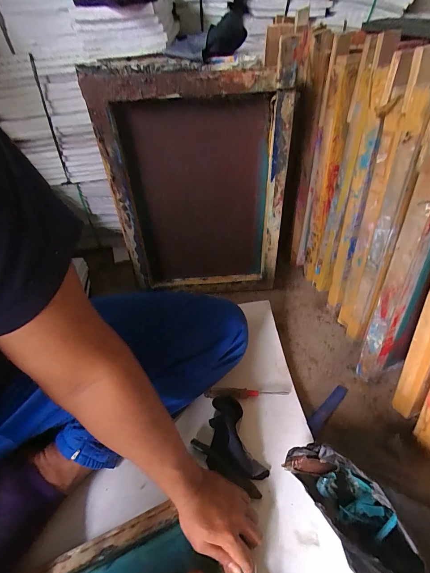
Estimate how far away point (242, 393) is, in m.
0.582
